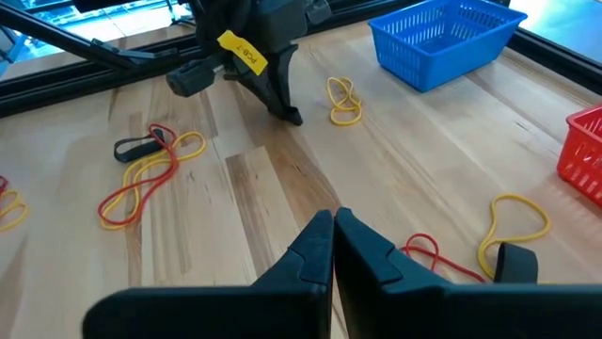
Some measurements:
The gap from the gripper tips to the red basket at [579, 163] is around 25.0 centimeters.
In its own frame, the gripper should go toward the blue basket at [439, 38] by 18.4 centimeters to the right and 8.0 centimeters up.
To be level with the blue basket at [439, 38], the gripper must still advance 39.0 centimeters.
